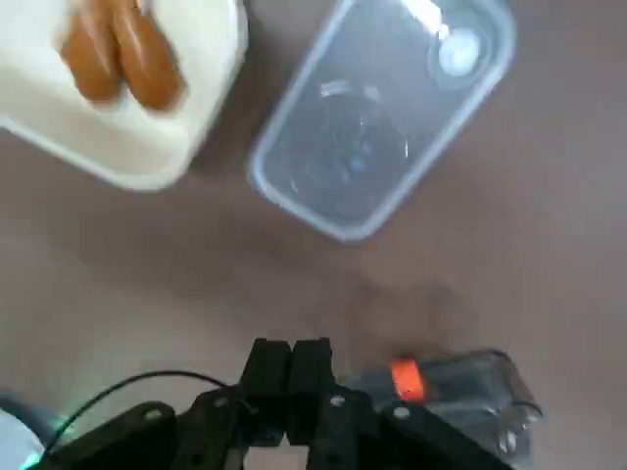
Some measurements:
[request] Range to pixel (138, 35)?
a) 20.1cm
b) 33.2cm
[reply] a)
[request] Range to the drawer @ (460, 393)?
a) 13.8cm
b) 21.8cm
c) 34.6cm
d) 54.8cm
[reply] c)
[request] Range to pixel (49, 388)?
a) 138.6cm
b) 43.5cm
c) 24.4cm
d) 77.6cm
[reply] b)
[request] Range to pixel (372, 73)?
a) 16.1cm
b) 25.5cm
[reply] b)
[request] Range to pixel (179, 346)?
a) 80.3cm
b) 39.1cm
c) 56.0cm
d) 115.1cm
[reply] b)
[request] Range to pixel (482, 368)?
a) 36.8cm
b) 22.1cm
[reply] a)
